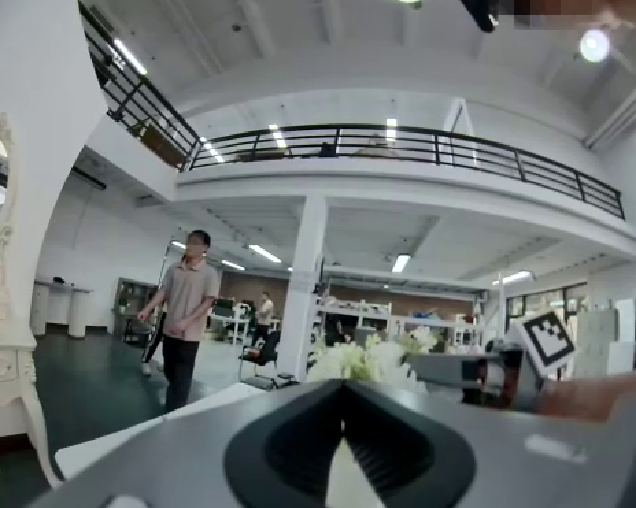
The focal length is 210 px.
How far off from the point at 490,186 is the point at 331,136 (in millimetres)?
2198

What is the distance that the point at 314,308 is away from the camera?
2065 millimetres

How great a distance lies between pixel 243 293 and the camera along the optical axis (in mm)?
6706

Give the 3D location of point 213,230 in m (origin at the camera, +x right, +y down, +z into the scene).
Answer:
(-2.492, -0.595, 4.761)

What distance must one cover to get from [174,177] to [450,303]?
301.42 inches

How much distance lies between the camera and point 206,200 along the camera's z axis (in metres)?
2.896

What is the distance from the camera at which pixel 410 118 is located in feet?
15.783

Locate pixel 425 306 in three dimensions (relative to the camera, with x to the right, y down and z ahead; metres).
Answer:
(3.445, 1.616, 5.941)

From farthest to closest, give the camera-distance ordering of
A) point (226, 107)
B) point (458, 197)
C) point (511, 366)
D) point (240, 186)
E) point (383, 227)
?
1. point (226, 107)
2. point (383, 227)
3. point (240, 186)
4. point (458, 197)
5. point (511, 366)

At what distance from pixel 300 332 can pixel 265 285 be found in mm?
4866

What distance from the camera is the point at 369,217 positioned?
3.231 meters

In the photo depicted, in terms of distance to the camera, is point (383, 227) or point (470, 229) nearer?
point (470, 229)

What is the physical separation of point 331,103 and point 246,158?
3.380 m

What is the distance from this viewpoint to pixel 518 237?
2488 mm

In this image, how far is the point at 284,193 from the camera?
2.447m

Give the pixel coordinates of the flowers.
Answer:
(370, 358)

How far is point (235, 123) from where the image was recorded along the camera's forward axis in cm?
581.1

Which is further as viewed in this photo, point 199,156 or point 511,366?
point 199,156
